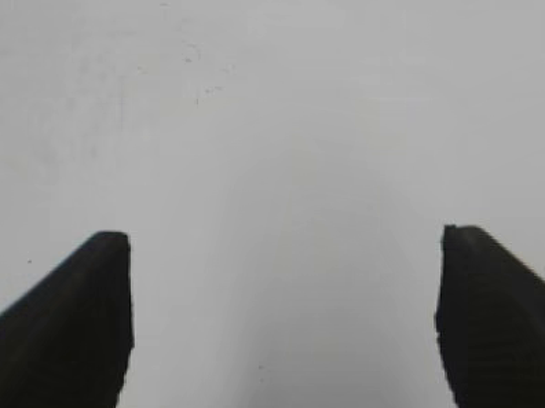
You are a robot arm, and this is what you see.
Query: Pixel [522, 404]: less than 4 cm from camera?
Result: No
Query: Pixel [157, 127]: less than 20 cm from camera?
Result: No
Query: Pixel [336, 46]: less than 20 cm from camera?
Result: No
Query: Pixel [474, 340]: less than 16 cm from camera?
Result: Yes
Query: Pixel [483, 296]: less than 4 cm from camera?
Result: No
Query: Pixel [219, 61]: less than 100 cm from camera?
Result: Yes
